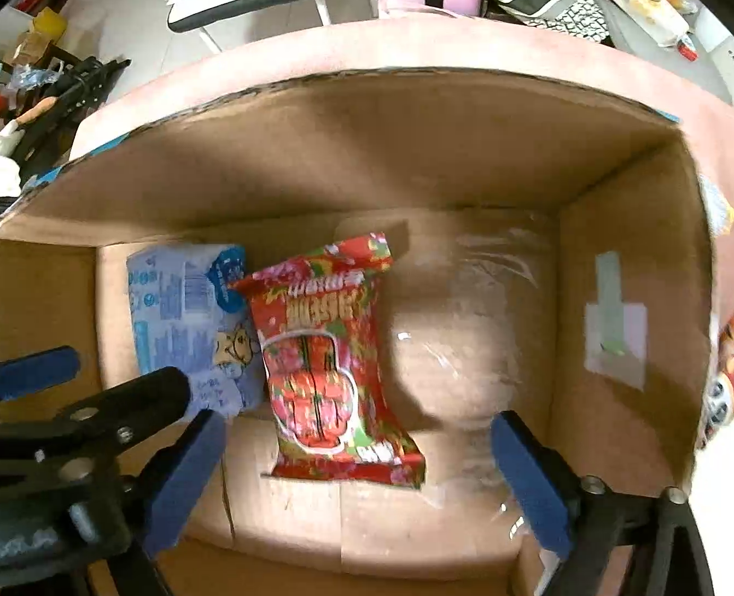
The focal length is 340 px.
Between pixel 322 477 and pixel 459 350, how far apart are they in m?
0.090

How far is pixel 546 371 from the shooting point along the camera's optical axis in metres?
0.150

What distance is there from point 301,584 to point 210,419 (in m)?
0.170

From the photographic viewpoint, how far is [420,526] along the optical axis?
0.161 meters

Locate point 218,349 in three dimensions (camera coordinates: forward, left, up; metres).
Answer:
(0.156, 0.075, -0.026)

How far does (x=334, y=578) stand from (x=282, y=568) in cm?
3.8

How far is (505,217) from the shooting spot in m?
0.150

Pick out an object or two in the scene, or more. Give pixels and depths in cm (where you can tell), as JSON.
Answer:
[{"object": "blue pack", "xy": [190, 313]}, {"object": "box", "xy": [627, 297]}, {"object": "red bag", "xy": [332, 362], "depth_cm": 15.0}]

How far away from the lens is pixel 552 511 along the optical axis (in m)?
0.062

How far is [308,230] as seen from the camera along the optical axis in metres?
0.166

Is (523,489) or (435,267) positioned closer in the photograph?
(523,489)

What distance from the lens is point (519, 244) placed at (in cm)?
14.9

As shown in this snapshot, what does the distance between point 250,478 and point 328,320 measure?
11.6cm

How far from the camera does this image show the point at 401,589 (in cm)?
15.9

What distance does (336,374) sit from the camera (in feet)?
0.491

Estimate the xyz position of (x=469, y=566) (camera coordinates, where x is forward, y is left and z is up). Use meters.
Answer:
(0.157, -0.069, -0.171)

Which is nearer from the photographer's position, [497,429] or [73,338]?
[497,429]

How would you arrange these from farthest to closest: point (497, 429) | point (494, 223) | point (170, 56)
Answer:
1. point (170, 56)
2. point (494, 223)
3. point (497, 429)
